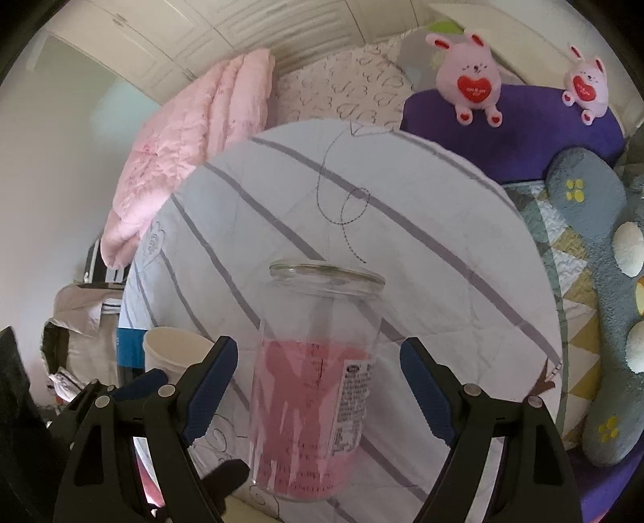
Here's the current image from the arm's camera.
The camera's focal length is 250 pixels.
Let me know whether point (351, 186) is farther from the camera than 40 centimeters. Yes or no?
no
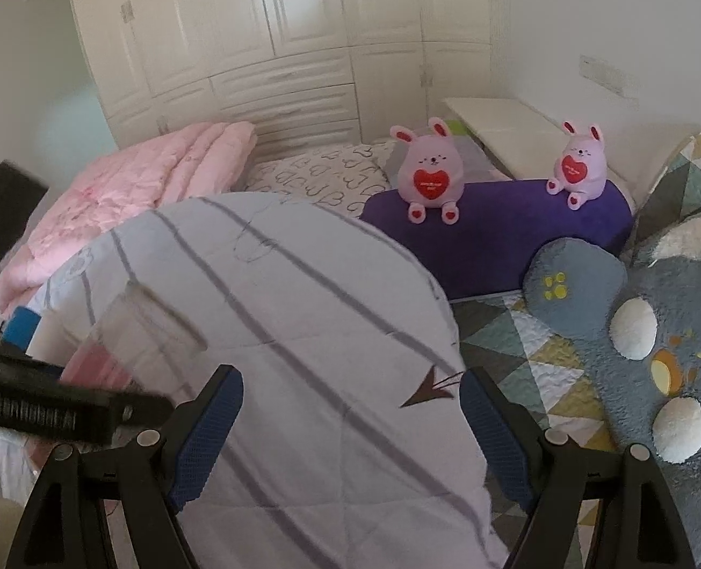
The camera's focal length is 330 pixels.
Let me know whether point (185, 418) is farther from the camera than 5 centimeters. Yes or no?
yes
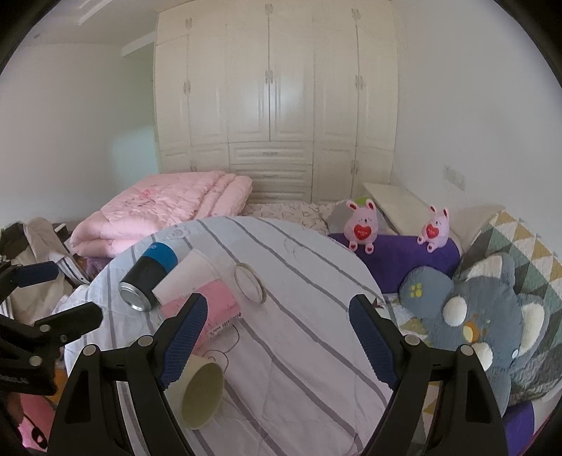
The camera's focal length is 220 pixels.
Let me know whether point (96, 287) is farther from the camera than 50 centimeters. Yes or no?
no
